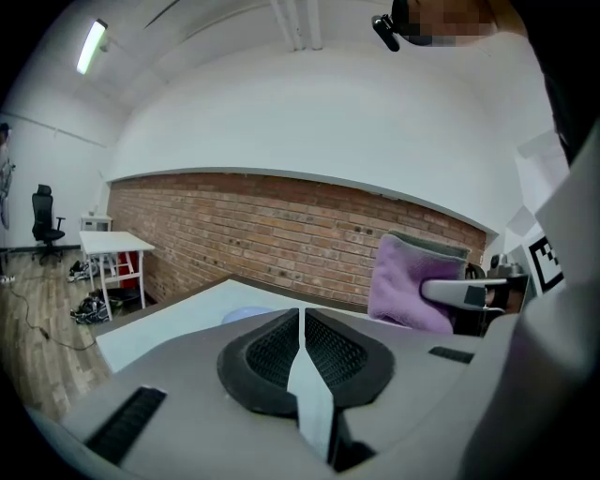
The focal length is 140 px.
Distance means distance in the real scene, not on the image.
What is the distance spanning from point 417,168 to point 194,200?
151.5 cm

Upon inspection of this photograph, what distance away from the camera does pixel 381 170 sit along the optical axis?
2.068 feet

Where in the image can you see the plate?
(246, 314)

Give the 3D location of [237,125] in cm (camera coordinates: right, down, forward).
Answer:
(-41.2, -74.7, 73.7)

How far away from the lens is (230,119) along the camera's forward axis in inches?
29.33

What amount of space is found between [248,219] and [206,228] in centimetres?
35.6

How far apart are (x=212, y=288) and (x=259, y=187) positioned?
0.650 metres

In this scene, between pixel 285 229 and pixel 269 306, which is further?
pixel 285 229

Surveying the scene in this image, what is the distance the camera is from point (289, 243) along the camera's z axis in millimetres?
838

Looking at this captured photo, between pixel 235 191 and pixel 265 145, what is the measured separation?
1.205 ft

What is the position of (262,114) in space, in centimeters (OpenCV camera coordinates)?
(-24.3, -78.8, 71.3)

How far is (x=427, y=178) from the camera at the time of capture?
0.589 meters

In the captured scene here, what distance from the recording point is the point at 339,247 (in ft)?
2.614

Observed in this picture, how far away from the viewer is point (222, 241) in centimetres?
89.9

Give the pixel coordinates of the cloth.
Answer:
(410, 281)

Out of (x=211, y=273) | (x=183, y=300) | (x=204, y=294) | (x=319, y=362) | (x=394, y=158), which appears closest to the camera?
(x=319, y=362)

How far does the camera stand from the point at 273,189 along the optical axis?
2.800 ft

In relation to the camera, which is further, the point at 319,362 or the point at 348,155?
the point at 348,155

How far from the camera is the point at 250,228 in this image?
873mm
